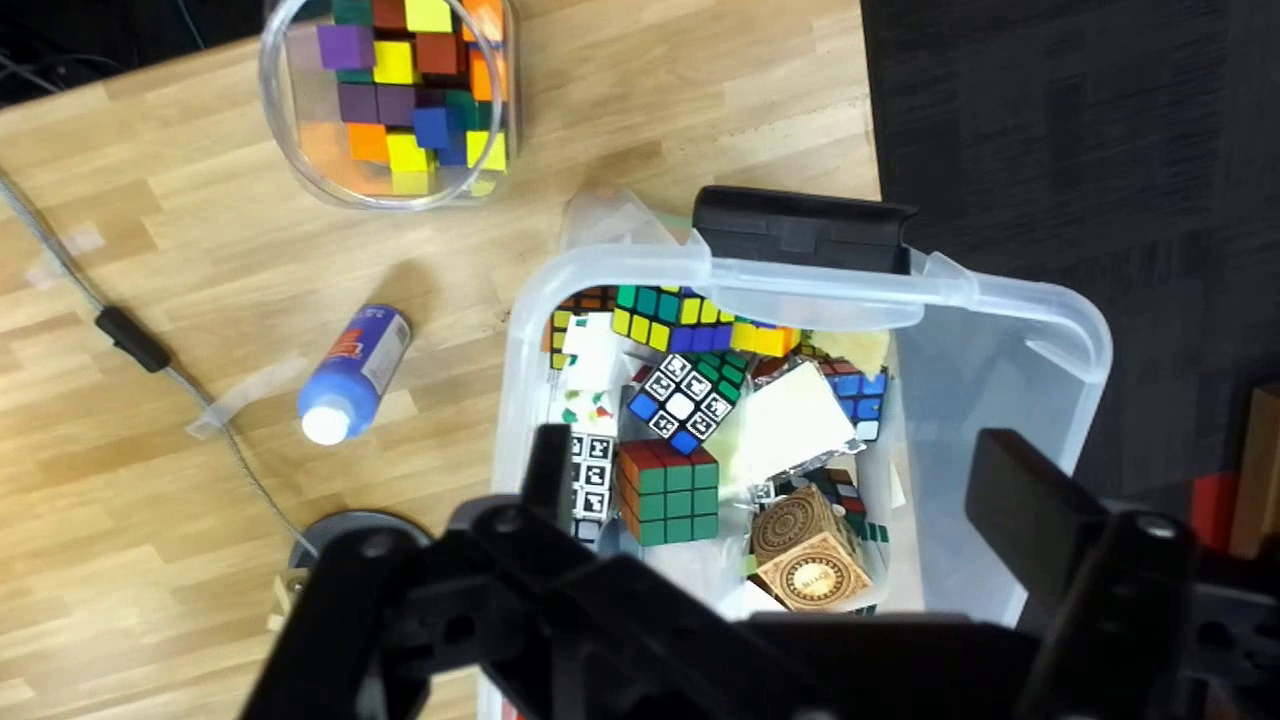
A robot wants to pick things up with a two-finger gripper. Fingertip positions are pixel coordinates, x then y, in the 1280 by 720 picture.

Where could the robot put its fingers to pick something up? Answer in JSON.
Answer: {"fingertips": [[321, 343], [368, 449]]}

